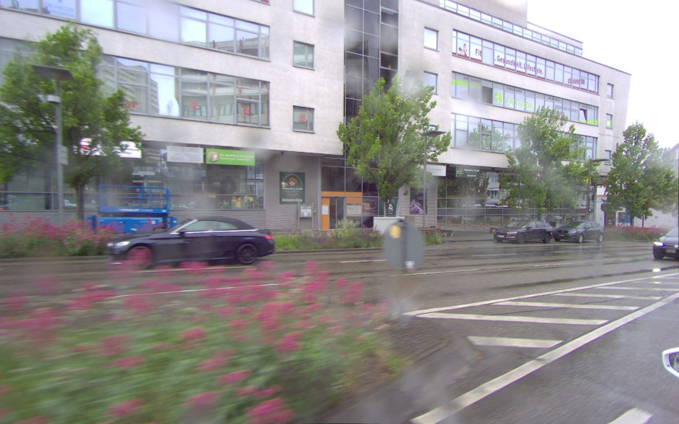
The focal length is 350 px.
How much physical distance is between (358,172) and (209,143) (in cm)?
988

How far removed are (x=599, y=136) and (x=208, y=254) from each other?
48.8m

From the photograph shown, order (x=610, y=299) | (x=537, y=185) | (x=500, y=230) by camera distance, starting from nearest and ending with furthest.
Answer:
(x=610, y=299) < (x=500, y=230) < (x=537, y=185)

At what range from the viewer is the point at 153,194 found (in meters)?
18.2

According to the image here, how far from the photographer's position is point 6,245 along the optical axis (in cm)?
1049

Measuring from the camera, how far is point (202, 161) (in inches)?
919

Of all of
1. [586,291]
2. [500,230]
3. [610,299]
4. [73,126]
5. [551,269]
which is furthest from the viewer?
[500,230]

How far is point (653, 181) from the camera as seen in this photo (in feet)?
122

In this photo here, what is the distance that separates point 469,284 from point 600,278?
384 centimetres

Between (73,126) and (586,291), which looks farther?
(73,126)

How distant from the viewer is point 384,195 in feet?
78.9

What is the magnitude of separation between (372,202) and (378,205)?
0.67m

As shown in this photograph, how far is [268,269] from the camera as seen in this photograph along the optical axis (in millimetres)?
9060

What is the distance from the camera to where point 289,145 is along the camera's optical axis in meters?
24.0

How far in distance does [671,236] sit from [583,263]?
6.71m

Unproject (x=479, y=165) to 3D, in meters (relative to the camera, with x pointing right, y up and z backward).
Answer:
(13.87, 4.72, -35.07)

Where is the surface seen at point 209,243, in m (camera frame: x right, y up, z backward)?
(-3.85, -0.81, -10.10)

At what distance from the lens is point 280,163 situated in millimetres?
25402

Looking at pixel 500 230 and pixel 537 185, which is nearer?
pixel 500 230

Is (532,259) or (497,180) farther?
(497,180)

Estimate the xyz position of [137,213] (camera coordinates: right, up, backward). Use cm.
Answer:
(-971, 3, -1653)

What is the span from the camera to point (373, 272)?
8.77 m

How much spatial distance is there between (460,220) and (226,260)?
91.6ft
